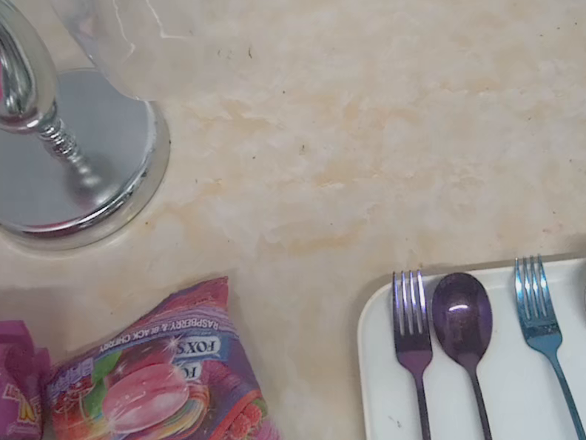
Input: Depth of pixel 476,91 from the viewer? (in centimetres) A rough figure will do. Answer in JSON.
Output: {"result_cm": 39}
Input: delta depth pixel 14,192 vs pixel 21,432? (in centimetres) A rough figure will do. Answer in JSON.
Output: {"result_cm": 10}
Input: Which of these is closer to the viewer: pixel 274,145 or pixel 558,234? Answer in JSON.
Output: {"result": "pixel 558,234"}
